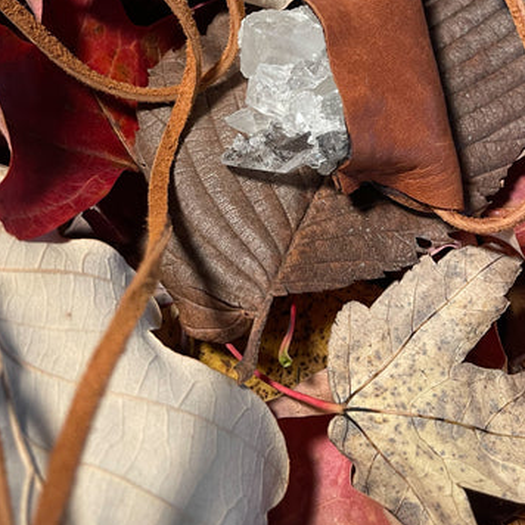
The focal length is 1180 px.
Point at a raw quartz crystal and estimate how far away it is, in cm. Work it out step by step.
Location: (286, 96)
Edges: (280, 11), (292, 170)
Size in the image = √((292 - 280)² + (170 - 11)²) = 159 px
True size ≈ 2.9 cm
Distance from the camera = focal length · true size / size in the image = 1180 · 2.9 / 159 = 21.5 cm
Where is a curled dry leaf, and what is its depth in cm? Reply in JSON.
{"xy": [303, 207], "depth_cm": 22.9}
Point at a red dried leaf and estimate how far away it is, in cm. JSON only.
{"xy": [62, 106], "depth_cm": 22.8}
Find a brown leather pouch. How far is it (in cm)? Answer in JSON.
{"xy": [390, 86], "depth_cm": 21.2}
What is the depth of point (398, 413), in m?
0.22
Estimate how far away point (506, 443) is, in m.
0.22
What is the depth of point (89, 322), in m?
0.20
